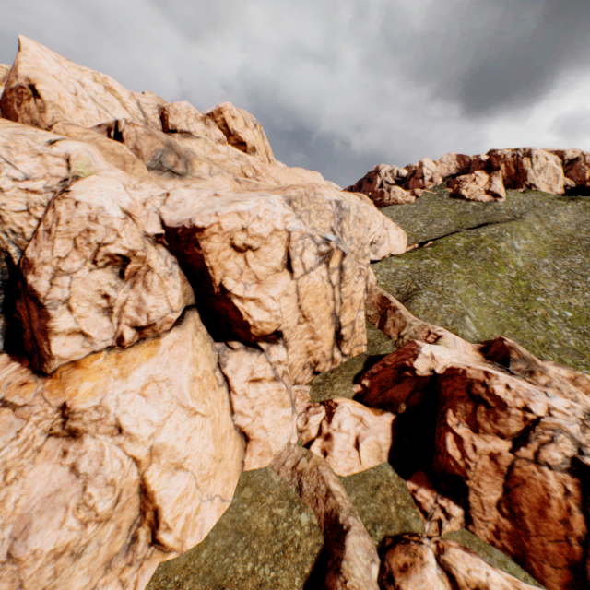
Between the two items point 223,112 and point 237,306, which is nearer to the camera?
point 237,306

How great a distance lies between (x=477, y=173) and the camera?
79.7m

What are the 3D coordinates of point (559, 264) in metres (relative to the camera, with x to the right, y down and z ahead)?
(42.84, -5.01, 47.84)

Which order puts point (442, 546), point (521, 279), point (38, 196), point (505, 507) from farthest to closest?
point (521, 279) → point (38, 196) → point (505, 507) → point (442, 546)

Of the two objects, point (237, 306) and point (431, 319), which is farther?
point (431, 319)

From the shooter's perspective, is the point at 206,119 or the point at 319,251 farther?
the point at 206,119

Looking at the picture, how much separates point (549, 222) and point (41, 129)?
8265 centimetres

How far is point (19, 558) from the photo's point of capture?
1039cm

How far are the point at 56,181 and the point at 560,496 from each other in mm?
33052

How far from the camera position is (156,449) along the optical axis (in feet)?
46.3

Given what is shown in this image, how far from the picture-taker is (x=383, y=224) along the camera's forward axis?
46406mm

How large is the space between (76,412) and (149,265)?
821 cm

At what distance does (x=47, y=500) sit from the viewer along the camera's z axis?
38.2 feet

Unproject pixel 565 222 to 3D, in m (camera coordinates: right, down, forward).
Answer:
(56.92, -15.22, 62.06)

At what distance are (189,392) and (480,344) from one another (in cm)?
2883

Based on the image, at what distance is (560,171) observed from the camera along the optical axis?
244 ft

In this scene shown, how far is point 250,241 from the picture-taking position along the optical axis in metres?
18.7

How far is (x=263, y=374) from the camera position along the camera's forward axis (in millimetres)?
19719

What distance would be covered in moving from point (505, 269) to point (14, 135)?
185 ft

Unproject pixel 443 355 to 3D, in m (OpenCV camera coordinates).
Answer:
(12.52, 5.08, 24.81)

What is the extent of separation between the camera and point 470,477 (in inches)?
627

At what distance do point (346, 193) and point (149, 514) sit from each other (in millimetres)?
44065

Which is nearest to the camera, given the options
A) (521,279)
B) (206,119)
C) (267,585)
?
(267,585)
